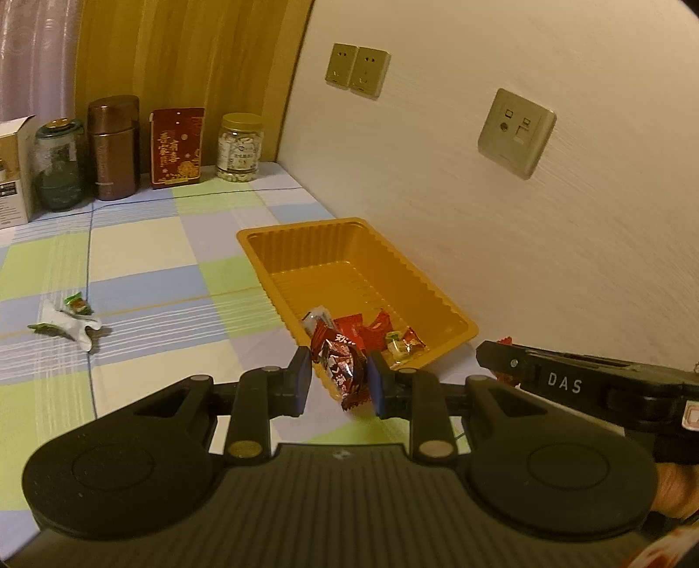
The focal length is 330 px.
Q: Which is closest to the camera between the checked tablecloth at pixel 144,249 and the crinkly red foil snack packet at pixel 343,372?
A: the crinkly red foil snack packet
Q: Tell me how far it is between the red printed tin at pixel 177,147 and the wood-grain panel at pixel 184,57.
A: 20.3 centimetres
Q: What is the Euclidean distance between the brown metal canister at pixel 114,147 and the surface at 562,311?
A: 75.5 centimetres
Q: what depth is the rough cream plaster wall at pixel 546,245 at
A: 33.1 centimetres
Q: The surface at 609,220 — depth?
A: 25.9 centimetres
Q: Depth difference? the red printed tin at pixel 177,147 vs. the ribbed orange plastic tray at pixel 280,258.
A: 8.6 centimetres
